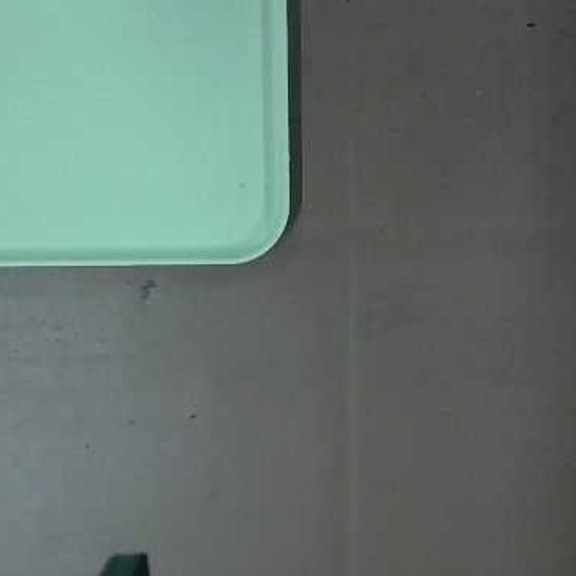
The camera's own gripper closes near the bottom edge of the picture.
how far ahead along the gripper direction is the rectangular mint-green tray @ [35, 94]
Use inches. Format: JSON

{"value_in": 10.8}

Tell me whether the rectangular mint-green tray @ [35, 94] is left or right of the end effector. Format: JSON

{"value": "left"}

